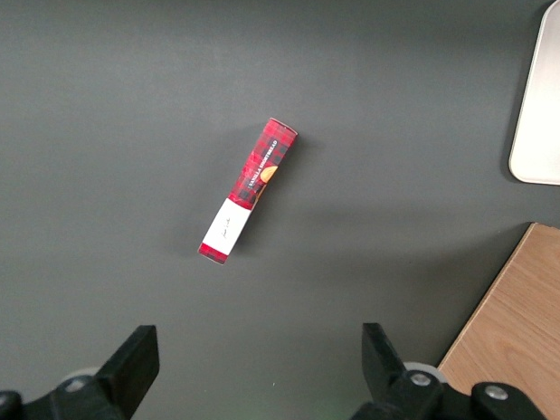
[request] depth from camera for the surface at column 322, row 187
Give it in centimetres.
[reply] About 55.6 cm.
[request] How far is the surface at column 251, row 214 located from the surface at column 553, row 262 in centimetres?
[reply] About 45.5 cm.
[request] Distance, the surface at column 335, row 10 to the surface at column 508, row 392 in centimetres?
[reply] About 52.0 cm.
